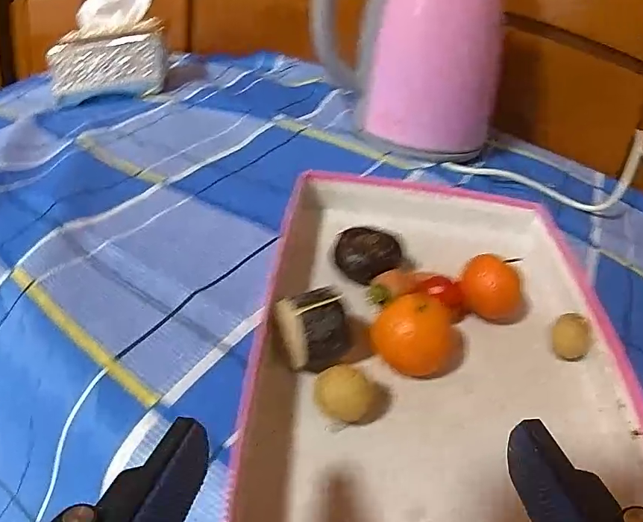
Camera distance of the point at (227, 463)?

18.1 cm

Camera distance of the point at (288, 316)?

21.3 cm

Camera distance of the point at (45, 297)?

24.8 cm

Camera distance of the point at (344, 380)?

19.2 cm

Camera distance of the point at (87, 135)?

46.7 cm

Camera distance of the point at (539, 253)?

31.4 cm

